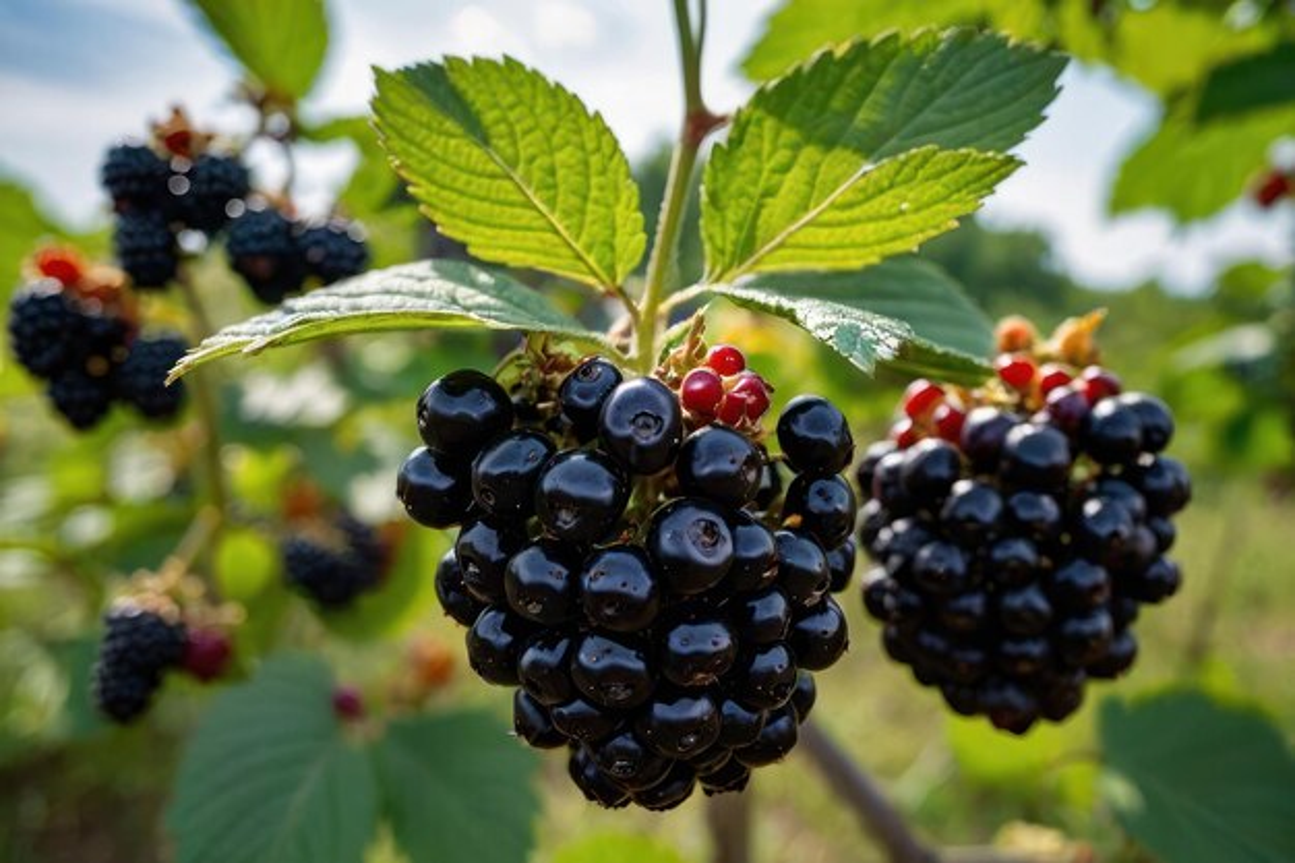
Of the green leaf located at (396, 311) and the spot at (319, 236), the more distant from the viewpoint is the spot at (319, 236).
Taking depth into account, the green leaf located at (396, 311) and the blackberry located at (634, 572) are 2.0 cm apart.
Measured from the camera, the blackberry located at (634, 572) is 7.6 cm away.
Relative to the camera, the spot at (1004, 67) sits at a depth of 9.2 cm.
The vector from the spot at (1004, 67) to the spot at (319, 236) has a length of 5.6 cm.
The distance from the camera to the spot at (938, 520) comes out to 10.4 cm.
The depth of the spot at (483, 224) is 9.1 cm.
